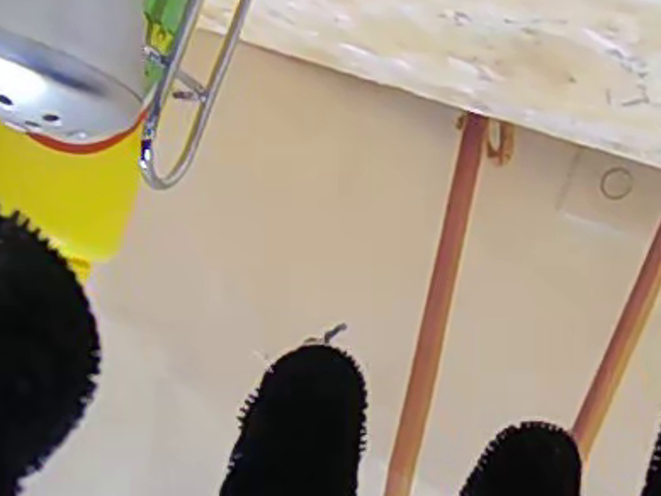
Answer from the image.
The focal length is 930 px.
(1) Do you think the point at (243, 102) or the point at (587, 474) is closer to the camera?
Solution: The point at (587, 474).
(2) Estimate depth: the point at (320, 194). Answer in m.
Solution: 0.460 meters.
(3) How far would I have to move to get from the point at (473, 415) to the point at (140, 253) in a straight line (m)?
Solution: 0.183 meters.
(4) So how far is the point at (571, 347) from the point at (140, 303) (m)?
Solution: 0.208 meters.
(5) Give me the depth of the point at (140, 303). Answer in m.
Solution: 0.461 meters.
